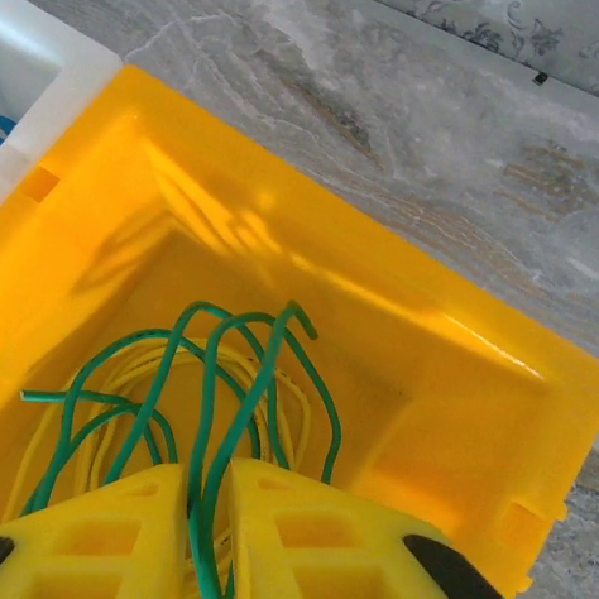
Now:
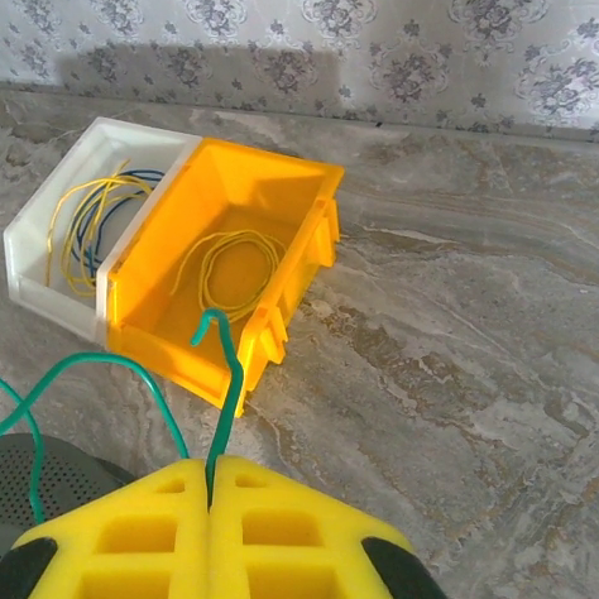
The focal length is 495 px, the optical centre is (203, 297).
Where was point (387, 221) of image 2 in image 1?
hidden
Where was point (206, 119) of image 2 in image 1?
out of view
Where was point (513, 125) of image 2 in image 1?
out of view
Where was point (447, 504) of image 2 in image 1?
out of view
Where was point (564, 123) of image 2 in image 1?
out of view
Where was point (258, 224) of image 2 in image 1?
[236, 312]
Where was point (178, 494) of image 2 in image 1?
on the gripper
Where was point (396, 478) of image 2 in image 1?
out of view
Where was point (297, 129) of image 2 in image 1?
[366, 44]
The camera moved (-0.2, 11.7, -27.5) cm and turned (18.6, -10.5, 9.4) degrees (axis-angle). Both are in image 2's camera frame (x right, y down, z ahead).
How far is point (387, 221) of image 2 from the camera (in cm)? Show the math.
Match in image 1: hidden, so can't triangulate
Depth by eye ≈ 40.1 cm
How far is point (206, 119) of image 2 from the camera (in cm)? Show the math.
Match in image 1: out of view, so can't triangulate
Depth by eye ≈ 53.1 cm
